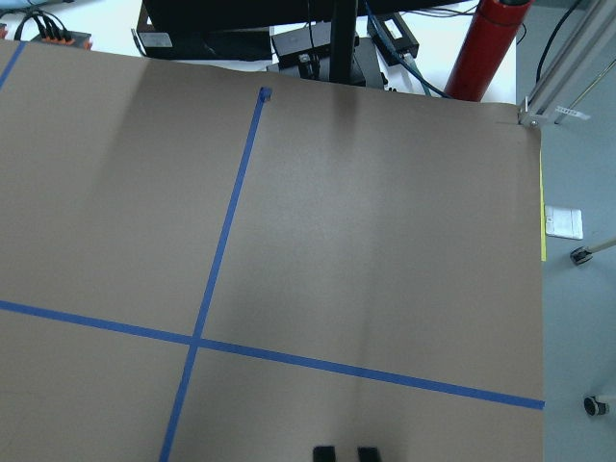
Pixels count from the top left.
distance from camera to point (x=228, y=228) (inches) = 22.7
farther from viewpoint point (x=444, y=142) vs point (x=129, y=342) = point (x=444, y=142)
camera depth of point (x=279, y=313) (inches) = 21.0
